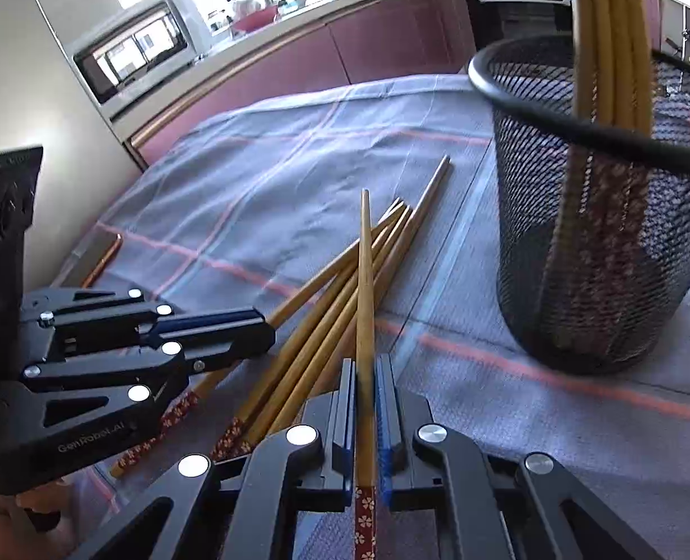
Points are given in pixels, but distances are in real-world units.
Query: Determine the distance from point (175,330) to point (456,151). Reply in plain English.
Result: Best guess: 0.198 meters.
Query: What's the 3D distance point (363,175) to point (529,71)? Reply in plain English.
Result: Close to 0.146 meters.
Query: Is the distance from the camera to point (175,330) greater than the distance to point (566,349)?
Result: Yes
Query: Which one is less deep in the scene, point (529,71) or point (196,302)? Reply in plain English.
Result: Going with point (529,71).
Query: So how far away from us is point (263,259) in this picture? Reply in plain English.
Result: It's roughly 0.207 meters from the lens.
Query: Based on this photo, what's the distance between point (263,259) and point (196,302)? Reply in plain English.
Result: Straight line: 0.052 meters.
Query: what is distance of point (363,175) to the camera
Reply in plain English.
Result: It's about 0.226 meters away.
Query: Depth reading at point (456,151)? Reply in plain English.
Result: It's roughly 0.212 meters from the lens.
